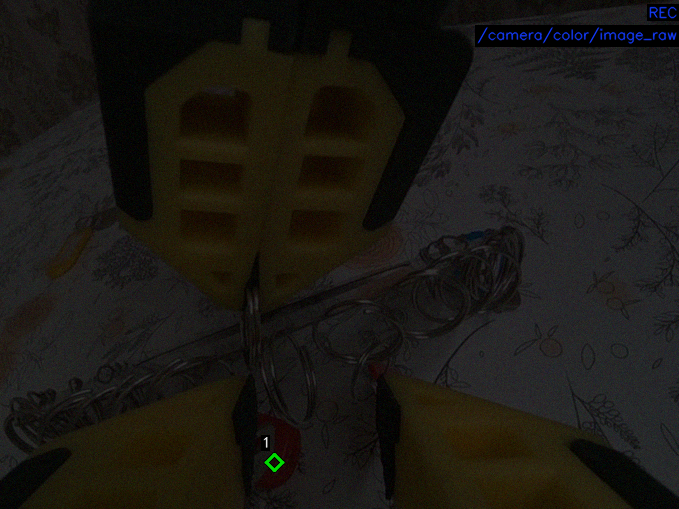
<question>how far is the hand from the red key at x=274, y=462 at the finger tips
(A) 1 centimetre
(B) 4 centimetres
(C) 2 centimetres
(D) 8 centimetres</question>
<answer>D</answer>
